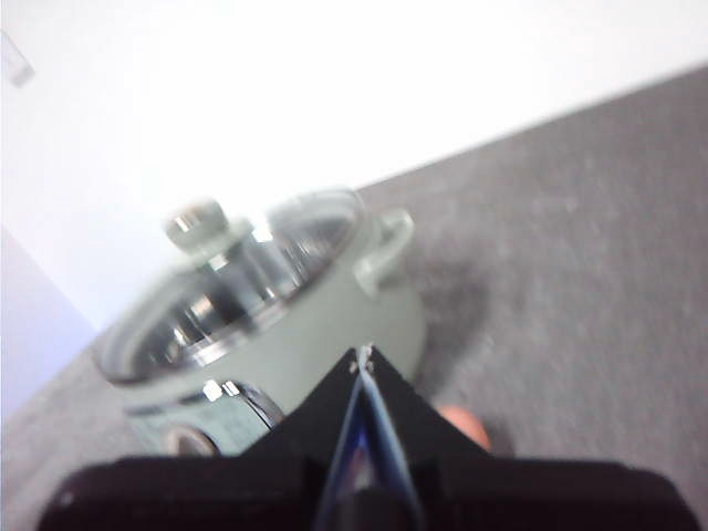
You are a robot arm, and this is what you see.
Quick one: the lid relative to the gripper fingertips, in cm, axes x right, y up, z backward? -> [-16.1, -3.5, -34.6]
